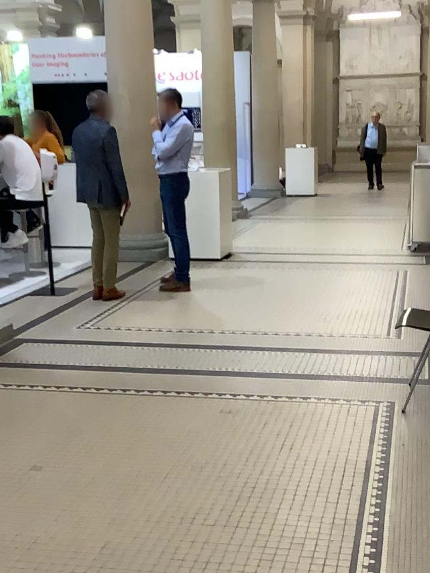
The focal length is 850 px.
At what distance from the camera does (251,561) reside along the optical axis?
2957 mm

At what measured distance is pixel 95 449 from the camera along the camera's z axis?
4039 mm

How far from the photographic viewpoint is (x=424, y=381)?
16.0ft

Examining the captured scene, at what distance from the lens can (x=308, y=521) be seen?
10.6 feet

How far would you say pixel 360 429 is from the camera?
419 cm

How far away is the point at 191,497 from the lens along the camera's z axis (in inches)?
137
